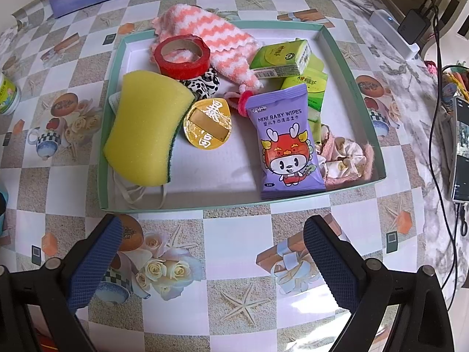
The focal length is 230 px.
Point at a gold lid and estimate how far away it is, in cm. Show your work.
Pixel: (209, 123)
Endpoints: (202, 99), (212, 149)
Span in the image = √((212 - 202)² + (149 - 99)²) = 51 px
Real span ≈ 5.0 cm
Distance = focal length × real span / span in the image = 230 × 5.0 / 51 = 22.5 cm
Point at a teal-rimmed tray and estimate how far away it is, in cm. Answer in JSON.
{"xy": [350, 76], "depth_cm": 23.2}
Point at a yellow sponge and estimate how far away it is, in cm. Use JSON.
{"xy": [148, 127], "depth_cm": 17.8}
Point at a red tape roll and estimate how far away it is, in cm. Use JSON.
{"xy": [181, 57], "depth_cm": 21.6}
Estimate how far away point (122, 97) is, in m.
0.195
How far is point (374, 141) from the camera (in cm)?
20.2
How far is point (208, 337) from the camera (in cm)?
16.6
